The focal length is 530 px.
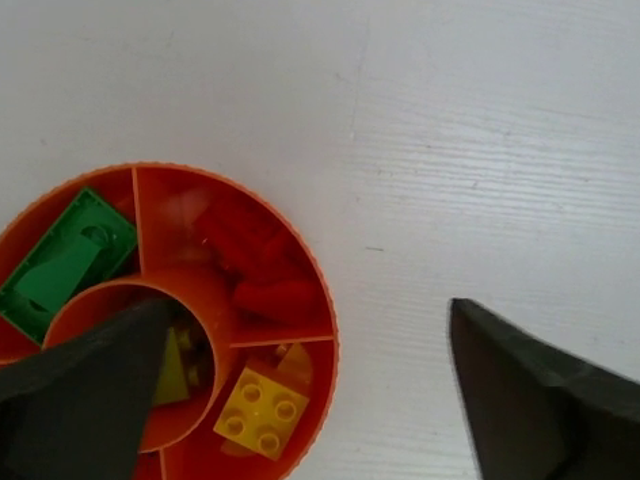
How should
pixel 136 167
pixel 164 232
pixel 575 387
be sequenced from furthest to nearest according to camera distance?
pixel 164 232, pixel 136 167, pixel 575 387

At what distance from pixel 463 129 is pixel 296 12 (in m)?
0.11

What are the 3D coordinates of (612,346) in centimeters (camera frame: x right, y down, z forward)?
(17.1, 6.2, 30.5)

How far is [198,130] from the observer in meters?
0.30

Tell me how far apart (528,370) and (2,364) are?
0.687 ft

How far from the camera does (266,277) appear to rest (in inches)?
9.16

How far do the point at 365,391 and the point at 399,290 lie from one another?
0.06m

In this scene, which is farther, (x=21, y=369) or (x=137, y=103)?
(x=137, y=103)

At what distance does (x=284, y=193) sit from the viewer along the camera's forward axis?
30.0cm

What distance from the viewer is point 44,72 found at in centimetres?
29.6

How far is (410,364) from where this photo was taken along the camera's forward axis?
304 mm

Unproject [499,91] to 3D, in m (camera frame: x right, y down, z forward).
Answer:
(0.102, -0.084, 0.300)

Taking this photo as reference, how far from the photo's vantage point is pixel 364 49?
299mm

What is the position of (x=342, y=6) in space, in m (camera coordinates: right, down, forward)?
(0.012, -0.130, 0.298)

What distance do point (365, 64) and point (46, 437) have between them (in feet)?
0.85

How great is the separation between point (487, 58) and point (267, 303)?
18.8 centimetres

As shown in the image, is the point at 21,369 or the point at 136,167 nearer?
the point at 21,369

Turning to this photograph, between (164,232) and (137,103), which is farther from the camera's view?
(137,103)

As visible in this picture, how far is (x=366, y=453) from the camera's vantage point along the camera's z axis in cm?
30.6

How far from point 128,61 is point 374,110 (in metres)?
0.14

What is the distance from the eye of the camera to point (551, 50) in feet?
0.98

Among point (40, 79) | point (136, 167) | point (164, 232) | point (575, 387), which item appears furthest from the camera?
point (40, 79)

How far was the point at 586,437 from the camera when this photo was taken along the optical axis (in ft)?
0.23
